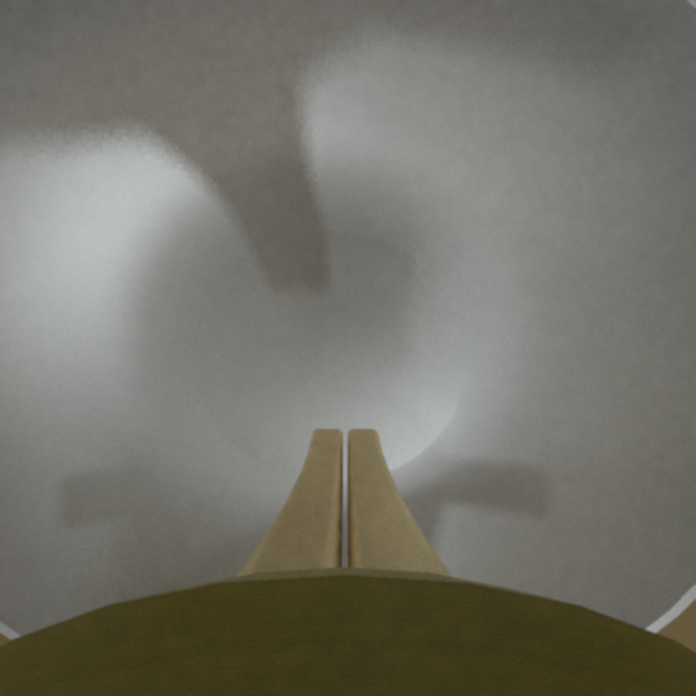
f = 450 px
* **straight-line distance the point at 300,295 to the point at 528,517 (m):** 0.09
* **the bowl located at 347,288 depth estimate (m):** 0.12
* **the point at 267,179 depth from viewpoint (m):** 0.11
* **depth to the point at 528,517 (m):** 0.13
